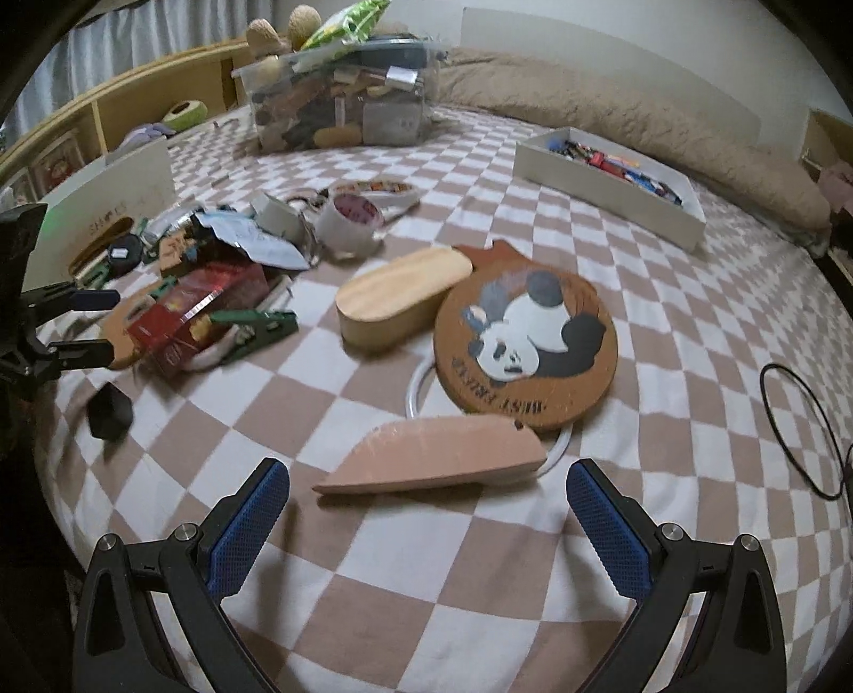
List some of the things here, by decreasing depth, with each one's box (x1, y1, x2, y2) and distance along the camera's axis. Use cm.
white tray: [513, 128, 706, 252]; 28.1 cm
tape roll: [251, 192, 304, 245]; 21.0 cm
tape roll: [314, 193, 385, 259]; 20.6 cm
green clothespin: [210, 310, 298, 365]; 16.8 cm
round brown panda mirror: [434, 260, 618, 431]; 15.5 cm
red box: [127, 262, 269, 376]; 13.6 cm

